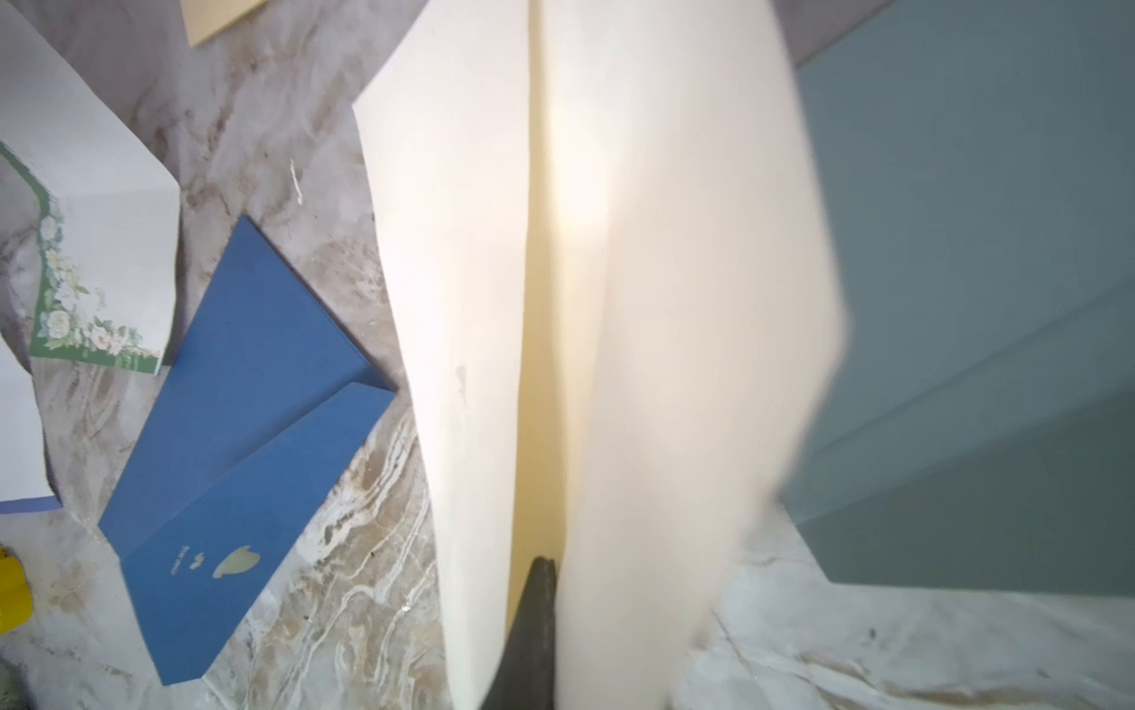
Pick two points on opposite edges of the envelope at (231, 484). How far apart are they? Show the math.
Actual size ≈ 19.4 cm
Edges: (151, 656), (318, 302)
Apparent size = √((318 - 151)² + (656 - 302)²) = 391 px
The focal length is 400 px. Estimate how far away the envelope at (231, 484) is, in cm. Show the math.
Depth = focal length × actual size / apparent size = 400 × 19.4 / 391 = 19.8 cm
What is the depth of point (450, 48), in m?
0.14
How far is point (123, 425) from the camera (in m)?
0.23
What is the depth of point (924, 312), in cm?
10.6
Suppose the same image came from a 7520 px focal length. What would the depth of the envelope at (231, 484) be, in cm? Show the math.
Depth = focal length × actual size / apparent size = 7520 × 19.4 / 391 = 373.1 cm
